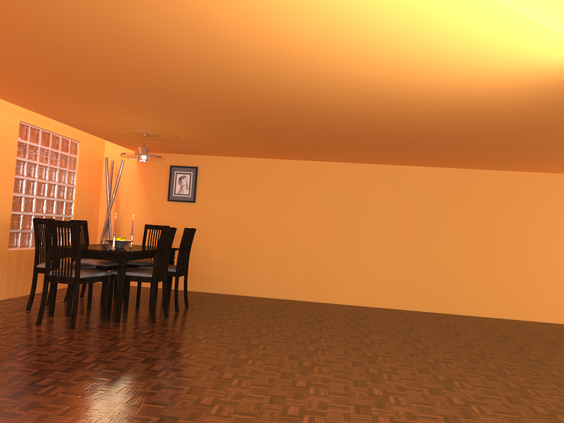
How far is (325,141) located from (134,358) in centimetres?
264

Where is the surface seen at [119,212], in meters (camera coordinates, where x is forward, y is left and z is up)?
(6.29, 2.09, -0.01)

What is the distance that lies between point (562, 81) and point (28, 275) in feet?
16.1

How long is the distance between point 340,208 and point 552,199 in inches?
95.6

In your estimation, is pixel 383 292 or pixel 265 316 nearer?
pixel 265 316

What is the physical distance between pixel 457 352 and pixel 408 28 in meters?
2.66

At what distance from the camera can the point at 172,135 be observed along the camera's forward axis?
4925 mm

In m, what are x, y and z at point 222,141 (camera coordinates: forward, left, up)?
(5.08, 0.62, 0.72)

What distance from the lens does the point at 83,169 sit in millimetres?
5886

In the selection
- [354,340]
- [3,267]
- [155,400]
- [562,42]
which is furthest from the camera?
[3,267]

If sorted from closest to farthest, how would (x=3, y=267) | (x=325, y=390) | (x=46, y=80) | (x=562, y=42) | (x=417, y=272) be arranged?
(x=562, y=42) → (x=325, y=390) → (x=46, y=80) → (x=3, y=267) → (x=417, y=272)

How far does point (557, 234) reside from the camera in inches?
221

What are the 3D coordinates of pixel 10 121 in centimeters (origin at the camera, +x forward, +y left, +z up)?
(456, 254, 84)

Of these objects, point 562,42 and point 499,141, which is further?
point 499,141

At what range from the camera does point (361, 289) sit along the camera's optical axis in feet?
19.2

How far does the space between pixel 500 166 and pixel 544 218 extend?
86 centimetres

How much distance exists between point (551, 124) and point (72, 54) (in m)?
3.13

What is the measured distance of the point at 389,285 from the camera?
19.1 feet

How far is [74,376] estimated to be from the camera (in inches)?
101

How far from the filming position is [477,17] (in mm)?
1878

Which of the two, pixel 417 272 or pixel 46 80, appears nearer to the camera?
pixel 46 80

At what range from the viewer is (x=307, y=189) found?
599cm

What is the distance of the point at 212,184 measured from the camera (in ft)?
20.2
